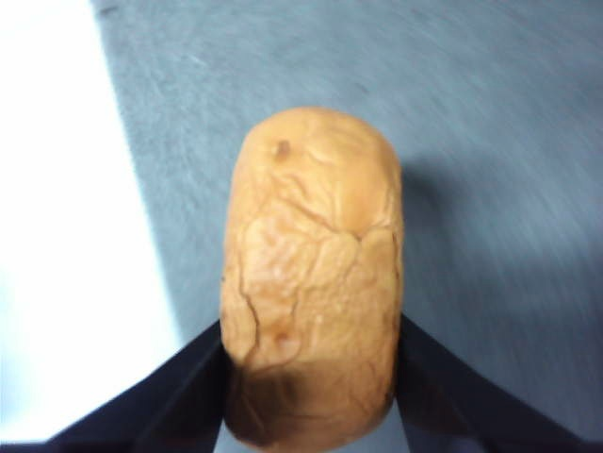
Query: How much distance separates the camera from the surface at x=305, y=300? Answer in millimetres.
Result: About 88 mm.
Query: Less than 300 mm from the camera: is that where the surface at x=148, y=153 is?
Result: yes
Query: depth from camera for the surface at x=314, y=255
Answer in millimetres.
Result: It's roughly 88 mm from the lens.
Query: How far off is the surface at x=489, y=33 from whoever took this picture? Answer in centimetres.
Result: The depth is 18.0 cm.
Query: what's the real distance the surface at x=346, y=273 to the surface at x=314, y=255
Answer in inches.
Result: Approximately 0.3 in.
